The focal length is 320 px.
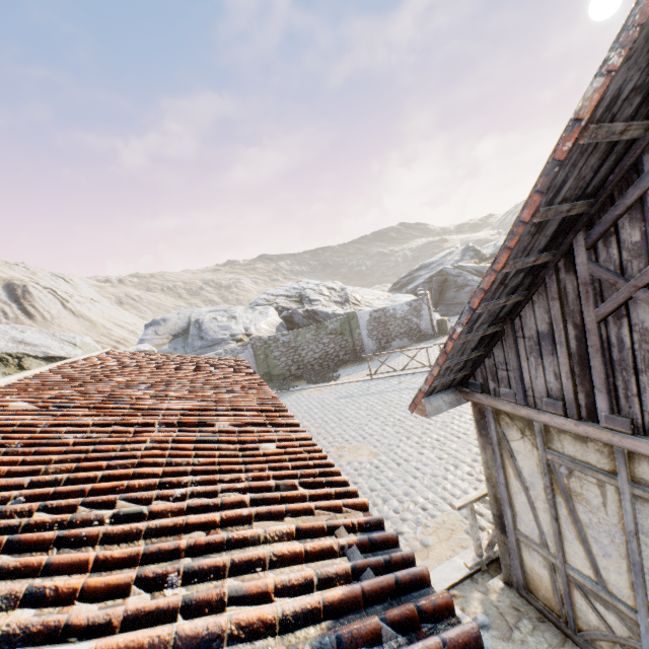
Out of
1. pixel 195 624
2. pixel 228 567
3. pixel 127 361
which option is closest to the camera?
pixel 195 624

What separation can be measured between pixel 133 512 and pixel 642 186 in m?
3.98

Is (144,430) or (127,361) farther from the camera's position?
(127,361)

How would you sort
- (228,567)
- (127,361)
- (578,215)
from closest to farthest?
(228,567), (578,215), (127,361)

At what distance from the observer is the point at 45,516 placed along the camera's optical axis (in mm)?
1976

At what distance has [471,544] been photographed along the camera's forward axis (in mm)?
5605

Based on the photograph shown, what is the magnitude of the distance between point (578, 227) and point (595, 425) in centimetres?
169

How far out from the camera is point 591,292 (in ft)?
8.49

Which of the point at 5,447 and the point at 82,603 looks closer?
the point at 82,603

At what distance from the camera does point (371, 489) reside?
771 cm

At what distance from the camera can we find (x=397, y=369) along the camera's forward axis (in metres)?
16.1

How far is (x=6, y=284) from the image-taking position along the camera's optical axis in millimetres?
36438

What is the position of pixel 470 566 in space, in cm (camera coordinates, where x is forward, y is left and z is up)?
(498, -224, -371)

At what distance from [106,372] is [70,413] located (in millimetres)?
3008

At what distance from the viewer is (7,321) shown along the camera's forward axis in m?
31.7

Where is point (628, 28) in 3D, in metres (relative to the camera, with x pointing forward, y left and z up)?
(1.58, -1.47, 1.43)

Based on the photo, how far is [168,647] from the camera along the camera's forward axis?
1298 millimetres

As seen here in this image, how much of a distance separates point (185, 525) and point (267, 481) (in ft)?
2.78

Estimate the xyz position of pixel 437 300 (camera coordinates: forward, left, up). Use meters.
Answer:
(32.47, -11.31, 2.38)

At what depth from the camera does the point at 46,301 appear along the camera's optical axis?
36312mm

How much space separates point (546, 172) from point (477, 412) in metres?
3.35

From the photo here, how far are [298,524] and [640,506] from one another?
3094 millimetres

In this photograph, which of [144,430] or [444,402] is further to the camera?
[444,402]
